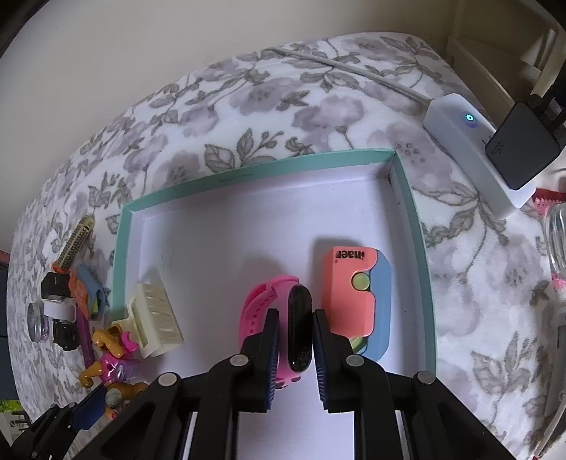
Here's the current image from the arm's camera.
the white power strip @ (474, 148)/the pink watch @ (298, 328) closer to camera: The pink watch
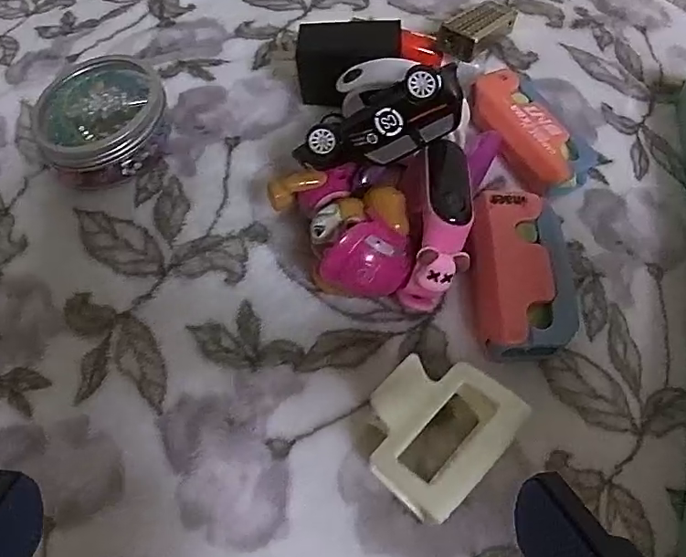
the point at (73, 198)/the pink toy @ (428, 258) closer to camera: The pink toy @ (428, 258)
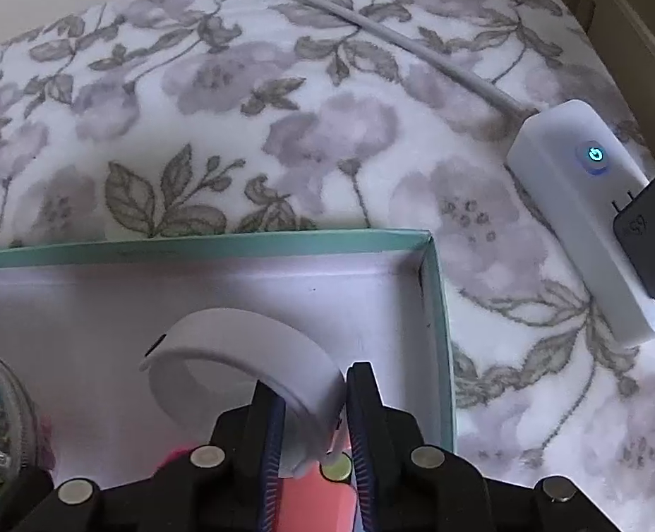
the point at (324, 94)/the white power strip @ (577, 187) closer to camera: The white power strip @ (577, 187)
